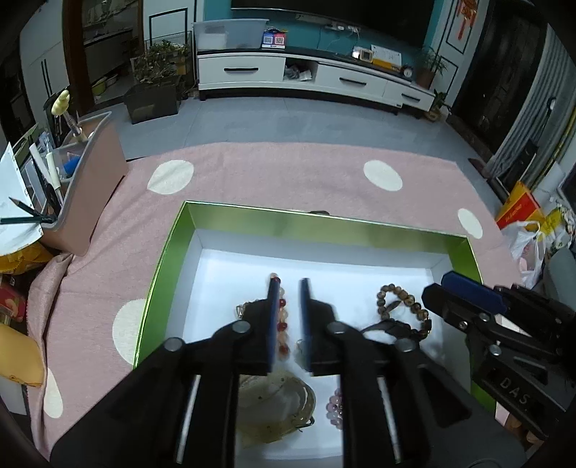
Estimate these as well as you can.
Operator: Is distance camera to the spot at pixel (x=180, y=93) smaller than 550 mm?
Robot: no
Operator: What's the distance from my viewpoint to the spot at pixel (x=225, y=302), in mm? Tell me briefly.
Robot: The depth is 188 mm.
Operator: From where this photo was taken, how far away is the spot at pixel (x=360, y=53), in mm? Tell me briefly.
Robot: About 1357 mm from the camera.
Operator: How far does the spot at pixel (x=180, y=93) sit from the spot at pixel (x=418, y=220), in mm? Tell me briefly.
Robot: Somewhere around 1660 mm.
